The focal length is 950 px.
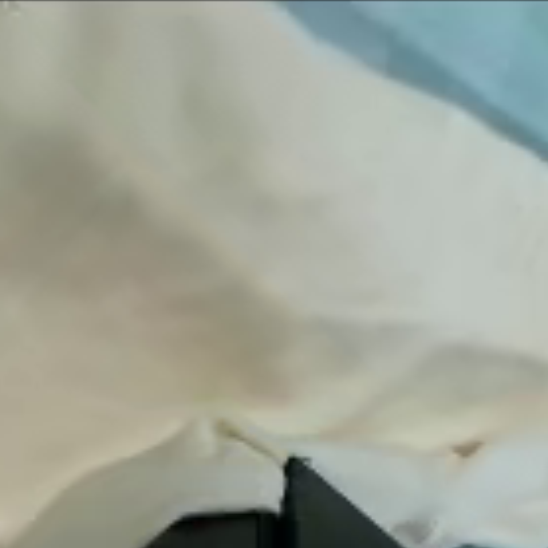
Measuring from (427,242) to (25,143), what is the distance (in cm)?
17.4

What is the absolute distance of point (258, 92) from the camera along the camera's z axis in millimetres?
257

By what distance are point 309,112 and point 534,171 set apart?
0.151 meters

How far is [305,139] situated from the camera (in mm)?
278

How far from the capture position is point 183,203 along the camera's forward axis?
0.250 m

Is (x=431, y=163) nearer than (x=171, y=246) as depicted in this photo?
No

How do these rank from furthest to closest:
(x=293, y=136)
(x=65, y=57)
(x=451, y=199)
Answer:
(x=451, y=199) > (x=293, y=136) > (x=65, y=57)

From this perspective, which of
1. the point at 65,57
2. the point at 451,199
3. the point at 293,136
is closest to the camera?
the point at 65,57

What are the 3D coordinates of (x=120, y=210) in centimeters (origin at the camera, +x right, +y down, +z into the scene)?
(-3.8, -1.5, 23.6)

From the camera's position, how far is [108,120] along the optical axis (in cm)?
22.5

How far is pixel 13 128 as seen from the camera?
0.680 ft

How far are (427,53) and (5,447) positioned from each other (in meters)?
0.181

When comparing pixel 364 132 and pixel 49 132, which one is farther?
pixel 364 132

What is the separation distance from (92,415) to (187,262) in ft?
0.158

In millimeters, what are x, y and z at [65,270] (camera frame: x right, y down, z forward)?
(-50, -1, 231)

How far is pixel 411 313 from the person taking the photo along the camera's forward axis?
0.347m

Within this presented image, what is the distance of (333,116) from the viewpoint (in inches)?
11.17

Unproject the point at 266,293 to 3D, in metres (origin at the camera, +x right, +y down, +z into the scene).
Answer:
(-0.002, 0.006, 0.284)

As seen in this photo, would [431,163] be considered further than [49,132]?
Yes

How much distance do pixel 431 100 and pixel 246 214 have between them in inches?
3.51

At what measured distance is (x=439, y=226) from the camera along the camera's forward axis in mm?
348

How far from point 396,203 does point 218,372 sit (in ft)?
0.292

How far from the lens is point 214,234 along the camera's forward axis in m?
0.262
